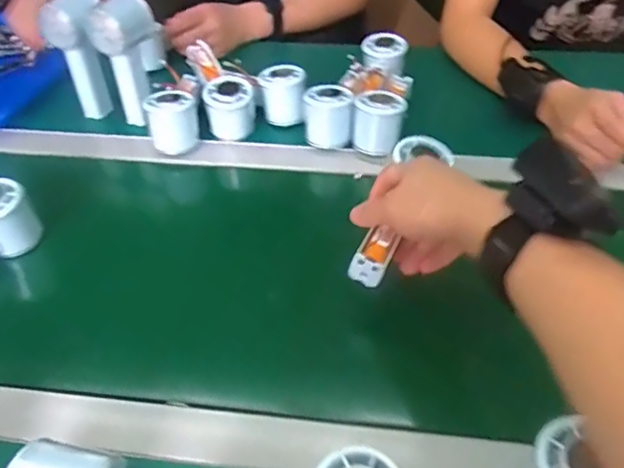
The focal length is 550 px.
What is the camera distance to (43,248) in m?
0.755

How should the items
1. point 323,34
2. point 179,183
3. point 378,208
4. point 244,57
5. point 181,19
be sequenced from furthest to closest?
point 323,34 > point 244,57 > point 181,19 > point 179,183 > point 378,208

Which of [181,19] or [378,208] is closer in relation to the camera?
[378,208]

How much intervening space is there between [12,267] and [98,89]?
0.268 metres

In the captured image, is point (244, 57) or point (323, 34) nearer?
point (244, 57)

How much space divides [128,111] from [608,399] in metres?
0.614

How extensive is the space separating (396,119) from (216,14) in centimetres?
38.3

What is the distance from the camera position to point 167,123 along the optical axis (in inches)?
25.00

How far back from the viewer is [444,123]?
2.726ft

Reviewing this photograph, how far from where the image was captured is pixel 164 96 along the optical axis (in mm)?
662

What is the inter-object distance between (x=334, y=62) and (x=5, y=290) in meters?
0.662

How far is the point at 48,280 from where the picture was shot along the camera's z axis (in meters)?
0.781

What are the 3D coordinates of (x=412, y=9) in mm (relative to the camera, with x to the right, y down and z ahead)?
(346, -773, 1892)

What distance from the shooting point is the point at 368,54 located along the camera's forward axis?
0.737 meters

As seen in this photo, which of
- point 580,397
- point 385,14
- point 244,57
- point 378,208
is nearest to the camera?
point 580,397

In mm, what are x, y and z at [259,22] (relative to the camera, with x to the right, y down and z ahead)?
(-87, -350, 910)

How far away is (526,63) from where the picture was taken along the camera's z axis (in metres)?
0.672

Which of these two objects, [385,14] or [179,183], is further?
[385,14]

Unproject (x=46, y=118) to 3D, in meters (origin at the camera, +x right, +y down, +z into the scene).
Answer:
(-0.400, -0.174, 0.825)

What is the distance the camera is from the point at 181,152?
2.131ft

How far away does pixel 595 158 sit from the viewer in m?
0.590

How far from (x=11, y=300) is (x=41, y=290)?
229mm

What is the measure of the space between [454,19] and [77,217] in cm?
60.8
